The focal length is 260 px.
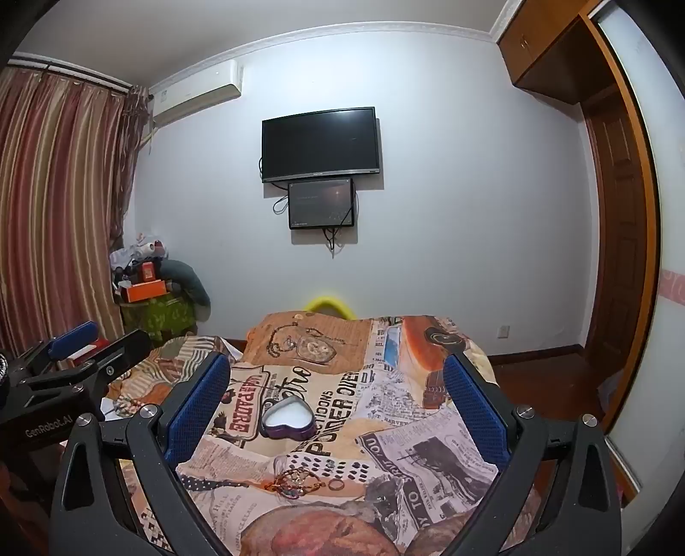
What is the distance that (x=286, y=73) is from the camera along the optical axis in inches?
56.12

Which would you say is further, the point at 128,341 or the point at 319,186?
the point at 319,186

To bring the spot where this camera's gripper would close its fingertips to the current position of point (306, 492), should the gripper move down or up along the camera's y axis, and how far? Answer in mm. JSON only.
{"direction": "down", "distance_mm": 241}

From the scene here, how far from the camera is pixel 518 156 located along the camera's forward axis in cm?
129.8

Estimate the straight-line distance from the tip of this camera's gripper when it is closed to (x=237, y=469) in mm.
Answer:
367

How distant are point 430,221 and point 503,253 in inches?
21.35

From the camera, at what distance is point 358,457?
342mm

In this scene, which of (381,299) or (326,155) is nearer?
(326,155)

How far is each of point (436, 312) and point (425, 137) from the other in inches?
43.93

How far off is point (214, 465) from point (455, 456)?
1.308ft

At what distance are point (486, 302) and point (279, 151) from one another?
164.1 cm

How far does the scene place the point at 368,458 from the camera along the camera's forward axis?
337 mm

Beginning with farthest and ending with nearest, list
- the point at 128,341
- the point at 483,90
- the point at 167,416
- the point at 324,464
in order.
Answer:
1. the point at 483,90
2. the point at 324,464
3. the point at 128,341
4. the point at 167,416

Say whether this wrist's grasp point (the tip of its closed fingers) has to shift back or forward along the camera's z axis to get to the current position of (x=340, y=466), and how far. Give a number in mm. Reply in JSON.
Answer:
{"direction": "forward", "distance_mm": 194}

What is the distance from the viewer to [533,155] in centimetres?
126.8

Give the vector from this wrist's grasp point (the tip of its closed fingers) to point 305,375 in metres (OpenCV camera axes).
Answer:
(-0.072, 0.202, 0.524)

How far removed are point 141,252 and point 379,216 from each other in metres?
1.63

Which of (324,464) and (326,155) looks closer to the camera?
(324,464)

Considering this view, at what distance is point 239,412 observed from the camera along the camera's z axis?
0.48 m

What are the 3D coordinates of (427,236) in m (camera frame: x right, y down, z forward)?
(0.571, -0.282, 1.513)

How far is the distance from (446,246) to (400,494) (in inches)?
58.11

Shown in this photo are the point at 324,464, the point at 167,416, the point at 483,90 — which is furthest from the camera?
the point at 483,90

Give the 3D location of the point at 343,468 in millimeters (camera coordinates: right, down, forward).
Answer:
(15, 271, 318)

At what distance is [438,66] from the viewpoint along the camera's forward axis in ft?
4.12

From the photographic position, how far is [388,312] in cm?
164.3

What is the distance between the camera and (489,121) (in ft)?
4.22

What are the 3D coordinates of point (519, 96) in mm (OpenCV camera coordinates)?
(1351, -1356, 1182)
